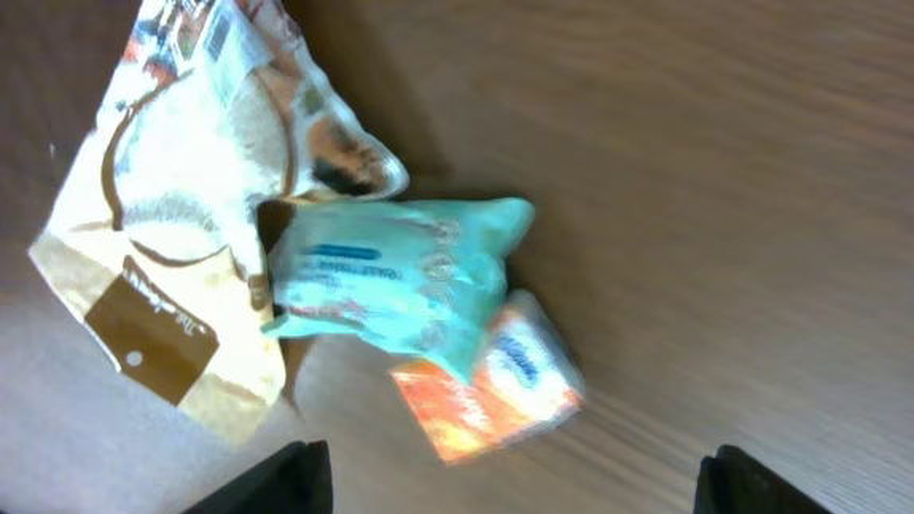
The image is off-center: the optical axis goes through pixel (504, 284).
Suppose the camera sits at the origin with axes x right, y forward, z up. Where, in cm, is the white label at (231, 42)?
(-12.7, 23.9, 11.3)

